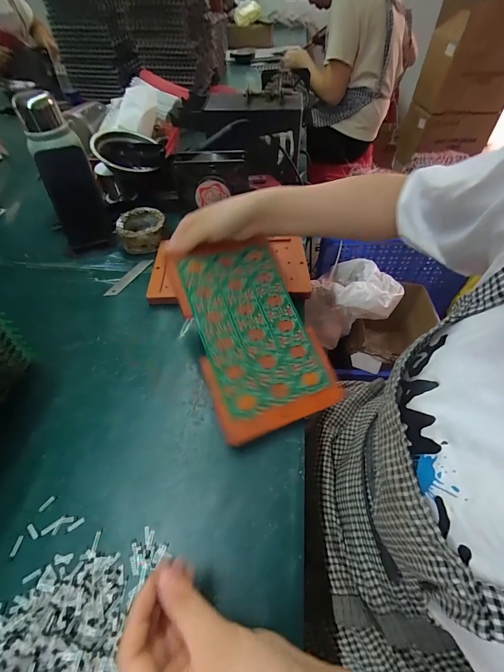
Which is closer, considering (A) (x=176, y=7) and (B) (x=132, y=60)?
(A) (x=176, y=7)

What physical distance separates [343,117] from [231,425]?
132.7 centimetres

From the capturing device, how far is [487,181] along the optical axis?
25.3 centimetres

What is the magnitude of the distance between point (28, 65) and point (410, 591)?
1.627m

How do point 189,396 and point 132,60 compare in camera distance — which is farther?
point 132,60

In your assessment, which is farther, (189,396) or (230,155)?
(230,155)

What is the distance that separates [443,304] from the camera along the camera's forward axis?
1154mm

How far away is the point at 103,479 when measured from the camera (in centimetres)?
31.0

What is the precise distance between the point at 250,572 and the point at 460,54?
2887 mm

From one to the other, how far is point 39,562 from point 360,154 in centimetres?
152.1

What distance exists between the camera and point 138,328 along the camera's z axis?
0.436m

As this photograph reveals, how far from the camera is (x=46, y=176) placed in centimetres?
47.1

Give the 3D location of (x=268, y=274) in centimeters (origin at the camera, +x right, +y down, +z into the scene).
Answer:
(2.0, -7.7, 39.3)

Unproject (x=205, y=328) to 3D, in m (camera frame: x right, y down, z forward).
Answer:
(-0.052, -0.009, 0.352)

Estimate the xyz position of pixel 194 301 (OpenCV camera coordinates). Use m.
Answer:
(-0.065, -0.039, 0.360)

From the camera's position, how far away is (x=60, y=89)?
3.526 ft

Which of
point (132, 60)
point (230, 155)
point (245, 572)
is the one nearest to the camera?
point (245, 572)

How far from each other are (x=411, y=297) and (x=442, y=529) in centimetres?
110.9

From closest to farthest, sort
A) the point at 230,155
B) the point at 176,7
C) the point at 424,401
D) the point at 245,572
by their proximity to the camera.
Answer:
1. the point at 424,401
2. the point at 245,572
3. the point at 230,155
4. the point at 176,7

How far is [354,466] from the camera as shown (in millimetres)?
365

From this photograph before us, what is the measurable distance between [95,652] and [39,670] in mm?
36

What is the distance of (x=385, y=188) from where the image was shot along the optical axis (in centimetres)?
38.5

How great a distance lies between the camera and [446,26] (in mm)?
1833
